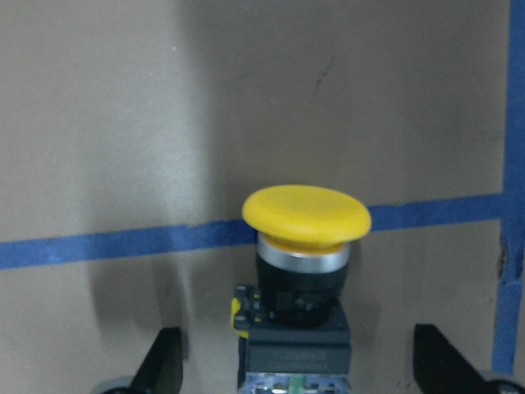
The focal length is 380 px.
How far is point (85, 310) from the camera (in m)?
0.142
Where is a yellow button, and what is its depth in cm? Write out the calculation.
Position in the image: (303, 217)
Edge pixels: (242, 209), (370, 224)
Apparent span = sqrt((370 - 242)^2 + (224 - 209)^2) = 129 px
Real span ≈ 3.9 cm
Distance = focal length * real span / apparent span = 380 * 3.9 / 129 = 11.5 cm
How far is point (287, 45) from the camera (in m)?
0.125
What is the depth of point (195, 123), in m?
0.129
